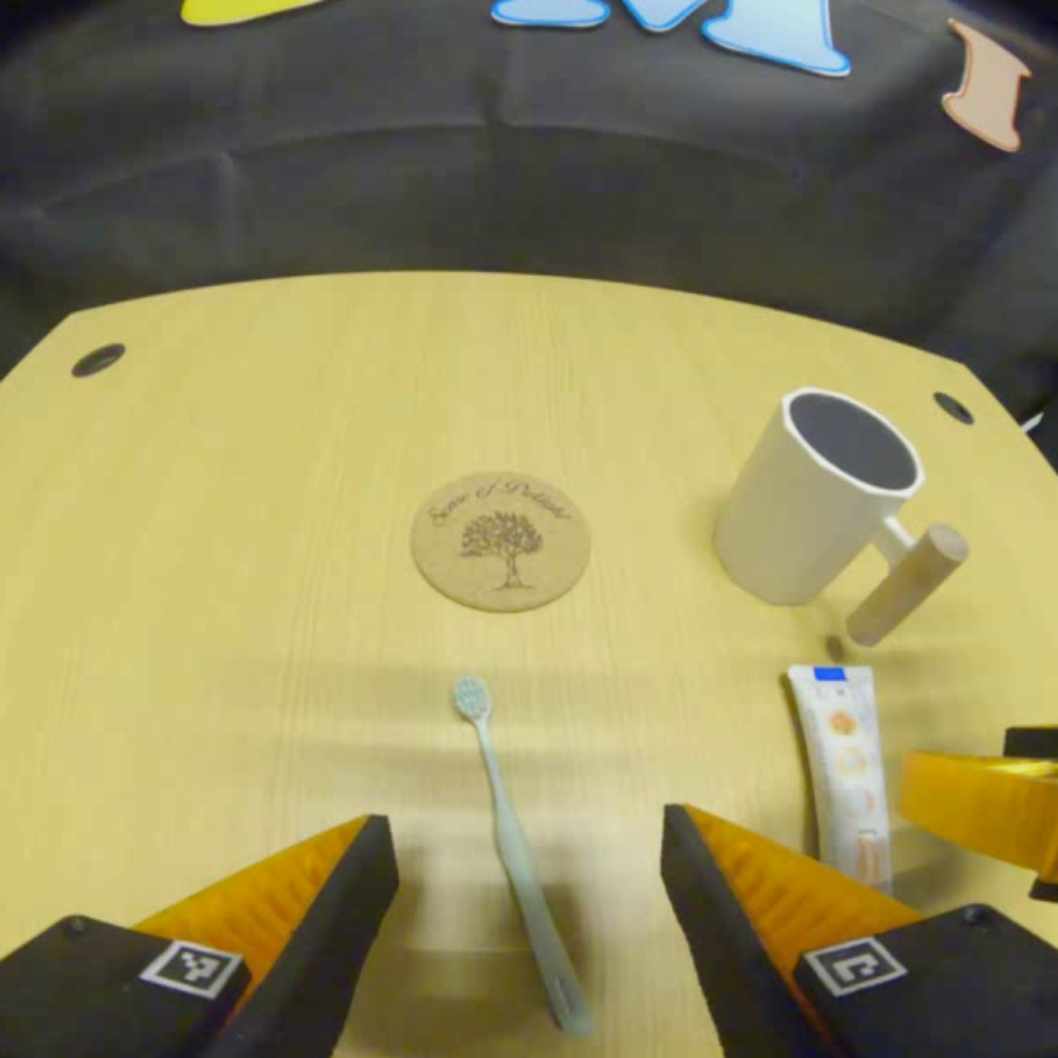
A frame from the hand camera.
**Estimate the round cork coaster's real width, not how big it looks in the image.**
9.2 cm

